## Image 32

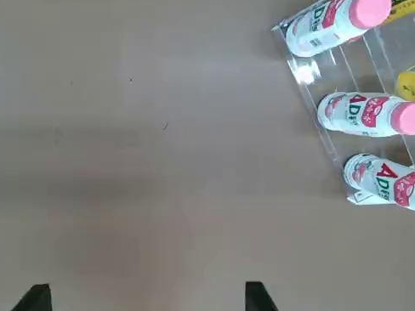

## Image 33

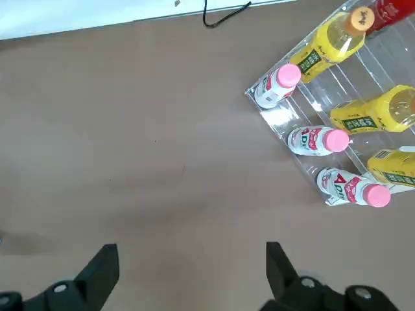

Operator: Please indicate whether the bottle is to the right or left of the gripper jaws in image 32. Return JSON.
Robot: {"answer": "right"}
